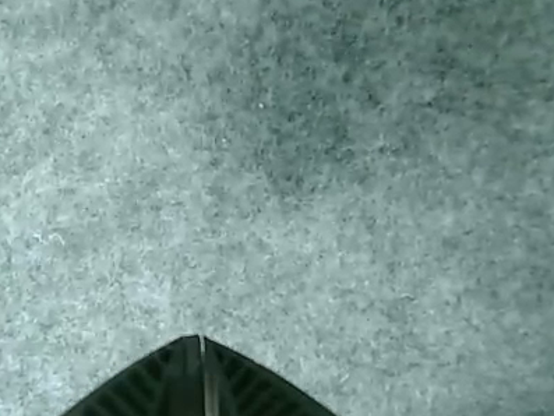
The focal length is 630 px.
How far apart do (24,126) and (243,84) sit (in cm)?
5.7

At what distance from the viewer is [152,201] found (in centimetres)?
16.7

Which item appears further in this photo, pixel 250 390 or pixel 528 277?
pixel 528 277

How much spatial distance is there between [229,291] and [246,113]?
49 millimetres

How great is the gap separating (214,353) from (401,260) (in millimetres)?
70

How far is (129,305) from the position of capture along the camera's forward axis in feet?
0.572

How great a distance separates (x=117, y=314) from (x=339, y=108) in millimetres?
83

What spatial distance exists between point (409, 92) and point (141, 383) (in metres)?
0.098

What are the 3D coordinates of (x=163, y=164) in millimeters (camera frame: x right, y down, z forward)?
(-30, -12, 164)

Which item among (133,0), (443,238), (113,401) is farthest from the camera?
(443,238)

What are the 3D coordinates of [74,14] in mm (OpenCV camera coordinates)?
(-49, -47, 153)

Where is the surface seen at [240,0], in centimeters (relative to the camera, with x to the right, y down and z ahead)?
(-0.9, -4.9, 15.4)

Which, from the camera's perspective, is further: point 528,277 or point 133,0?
point 528,277

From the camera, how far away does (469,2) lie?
15.7cm

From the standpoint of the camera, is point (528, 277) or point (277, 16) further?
point (528, 277)

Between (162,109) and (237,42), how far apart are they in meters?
0.025

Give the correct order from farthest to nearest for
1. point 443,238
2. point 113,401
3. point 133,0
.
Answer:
1. point 443,238
2. point 133,0
3. point 113,401

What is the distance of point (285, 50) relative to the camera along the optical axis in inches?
6.22

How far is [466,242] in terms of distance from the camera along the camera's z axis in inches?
6.86

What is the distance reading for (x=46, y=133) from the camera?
0.161m

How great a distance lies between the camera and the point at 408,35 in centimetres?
15.8

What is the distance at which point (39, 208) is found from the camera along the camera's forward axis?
0.545 ft

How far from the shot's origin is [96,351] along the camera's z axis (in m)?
0.178
